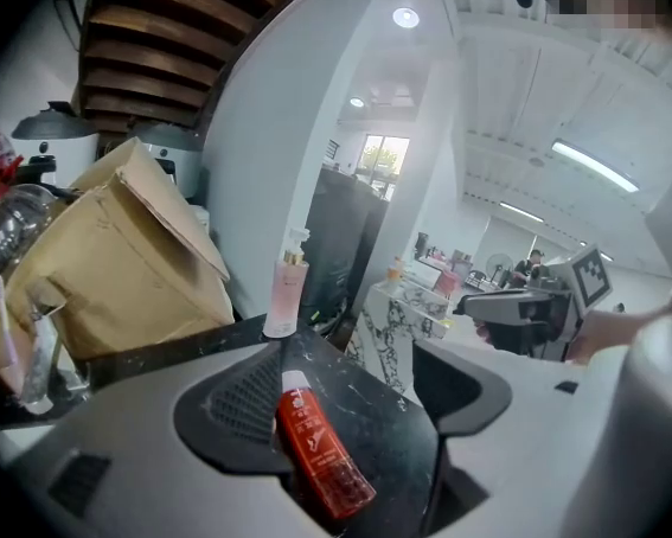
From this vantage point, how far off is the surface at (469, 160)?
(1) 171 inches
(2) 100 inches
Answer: 2
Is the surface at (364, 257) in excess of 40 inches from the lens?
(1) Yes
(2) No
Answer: 1
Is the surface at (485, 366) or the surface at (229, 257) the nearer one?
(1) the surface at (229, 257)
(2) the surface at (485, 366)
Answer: 2
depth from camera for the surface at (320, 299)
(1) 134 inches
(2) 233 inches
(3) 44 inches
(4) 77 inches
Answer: 3
